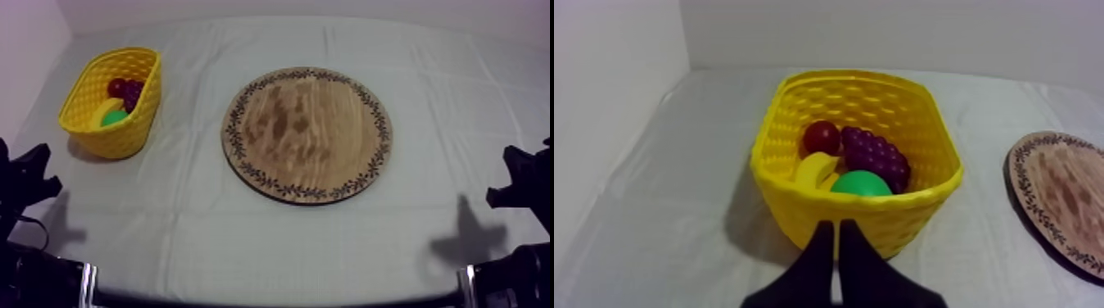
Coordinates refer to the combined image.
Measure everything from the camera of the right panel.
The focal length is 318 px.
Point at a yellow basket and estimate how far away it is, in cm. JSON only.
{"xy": [791, 205], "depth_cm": 25.1}
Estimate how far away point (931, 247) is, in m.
0.328
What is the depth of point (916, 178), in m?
0.362
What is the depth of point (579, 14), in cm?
30.2
